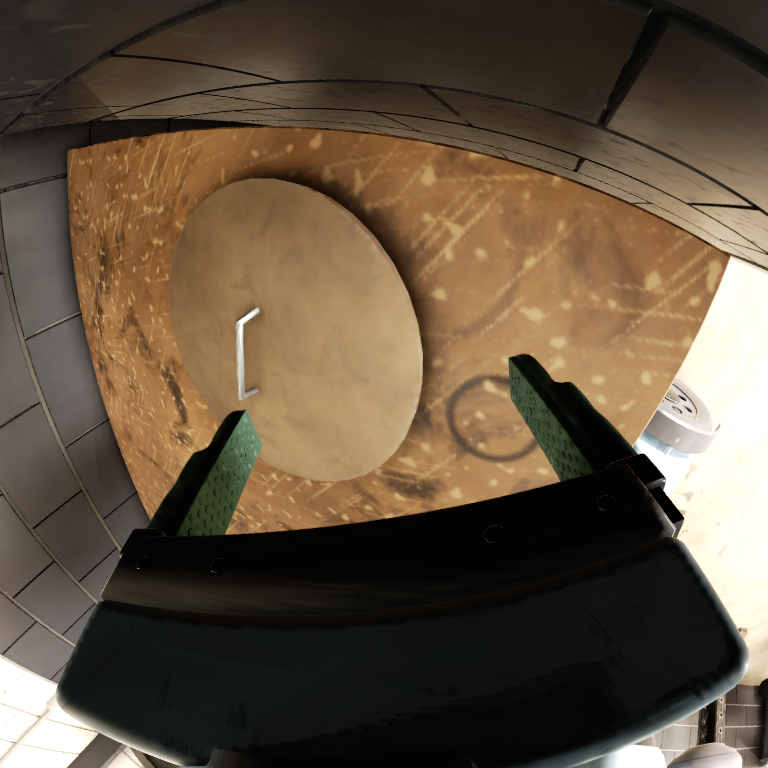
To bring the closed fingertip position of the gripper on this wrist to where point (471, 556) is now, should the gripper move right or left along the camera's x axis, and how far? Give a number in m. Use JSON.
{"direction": "right", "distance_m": 0.016}

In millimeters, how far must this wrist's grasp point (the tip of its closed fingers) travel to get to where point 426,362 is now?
162

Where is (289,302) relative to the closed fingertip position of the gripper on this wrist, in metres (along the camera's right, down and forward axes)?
(-0.076, -0.076, 0.145)

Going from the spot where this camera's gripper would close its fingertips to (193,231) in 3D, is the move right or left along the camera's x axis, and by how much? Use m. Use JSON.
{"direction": "left", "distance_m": 0.190}

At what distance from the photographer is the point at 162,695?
1.35 inches

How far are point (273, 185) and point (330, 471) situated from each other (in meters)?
0.285

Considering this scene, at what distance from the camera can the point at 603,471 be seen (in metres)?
0.060

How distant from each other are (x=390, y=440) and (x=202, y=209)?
11.32 inches

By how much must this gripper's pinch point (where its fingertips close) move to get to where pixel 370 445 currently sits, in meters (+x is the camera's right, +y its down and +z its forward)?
(-0.010, 0.049, 0.188)

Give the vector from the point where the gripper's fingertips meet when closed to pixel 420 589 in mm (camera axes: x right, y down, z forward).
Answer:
(8, 22, -103)

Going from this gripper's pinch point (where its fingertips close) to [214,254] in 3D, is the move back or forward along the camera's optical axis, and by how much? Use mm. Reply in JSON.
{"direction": "forward", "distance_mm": 160}

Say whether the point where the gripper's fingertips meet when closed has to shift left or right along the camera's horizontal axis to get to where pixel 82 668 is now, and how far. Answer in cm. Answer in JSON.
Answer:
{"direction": "left", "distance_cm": 5.1}

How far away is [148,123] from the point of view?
54.5 centimetres

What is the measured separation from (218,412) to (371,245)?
30.1 cm

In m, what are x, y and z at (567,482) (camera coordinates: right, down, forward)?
(0.034, 0.018, 0.061)

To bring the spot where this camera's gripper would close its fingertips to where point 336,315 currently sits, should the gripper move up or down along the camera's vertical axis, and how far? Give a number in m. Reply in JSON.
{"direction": "up", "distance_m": 0.062}

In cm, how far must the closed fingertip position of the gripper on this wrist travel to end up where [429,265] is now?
15.6

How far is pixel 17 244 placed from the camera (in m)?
0.409

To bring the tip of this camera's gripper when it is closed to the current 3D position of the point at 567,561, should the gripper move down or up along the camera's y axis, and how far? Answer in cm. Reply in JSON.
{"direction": "down", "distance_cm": 1.8}

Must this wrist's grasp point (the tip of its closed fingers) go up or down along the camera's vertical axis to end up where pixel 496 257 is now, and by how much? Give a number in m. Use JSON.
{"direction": "up", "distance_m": 0.098}
